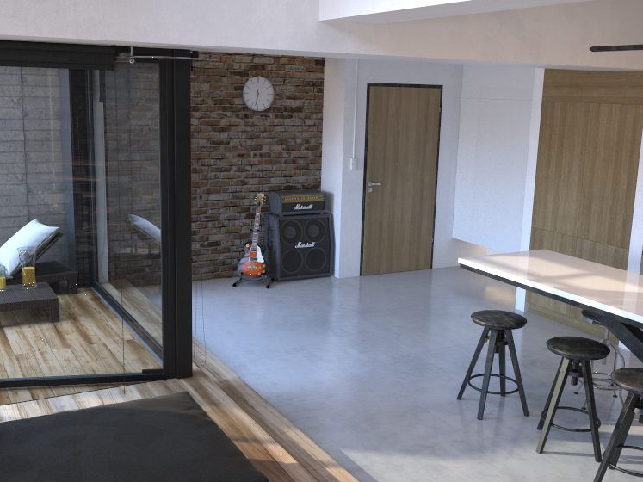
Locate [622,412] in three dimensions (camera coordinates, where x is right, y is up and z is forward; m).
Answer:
(1.56, -0.89, 3.96)

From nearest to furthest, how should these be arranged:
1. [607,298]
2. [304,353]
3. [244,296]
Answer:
[607,298], [304,353], [244,296]

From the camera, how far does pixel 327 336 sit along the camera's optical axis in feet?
21.2

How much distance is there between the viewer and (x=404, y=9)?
3.61 m

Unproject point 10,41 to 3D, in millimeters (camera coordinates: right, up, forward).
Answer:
(-1627, 1043, 3995)

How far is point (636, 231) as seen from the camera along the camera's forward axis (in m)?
6.16

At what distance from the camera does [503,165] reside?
27.1ft

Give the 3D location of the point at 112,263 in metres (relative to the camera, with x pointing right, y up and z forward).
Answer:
(-1.29, -0.14, 4.69)

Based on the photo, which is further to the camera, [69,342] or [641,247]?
[641,247]

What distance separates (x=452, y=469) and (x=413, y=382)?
1.28 m

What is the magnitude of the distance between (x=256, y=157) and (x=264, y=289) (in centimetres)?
144

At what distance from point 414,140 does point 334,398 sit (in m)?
4.19

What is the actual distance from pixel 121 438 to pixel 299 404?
197cm

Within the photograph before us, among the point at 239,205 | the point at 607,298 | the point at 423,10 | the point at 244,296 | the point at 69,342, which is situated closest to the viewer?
the point at 423,10

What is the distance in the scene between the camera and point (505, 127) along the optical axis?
8.19 m

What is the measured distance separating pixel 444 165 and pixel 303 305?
266 centimetres

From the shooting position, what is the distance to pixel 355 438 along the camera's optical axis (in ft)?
15.0

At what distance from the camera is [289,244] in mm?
8196

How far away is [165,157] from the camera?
4616 mm

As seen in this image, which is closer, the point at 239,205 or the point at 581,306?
the point at 581,306

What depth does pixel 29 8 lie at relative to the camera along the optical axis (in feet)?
11.8

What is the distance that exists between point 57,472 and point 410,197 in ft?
20.6

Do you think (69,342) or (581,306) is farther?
(69,342)
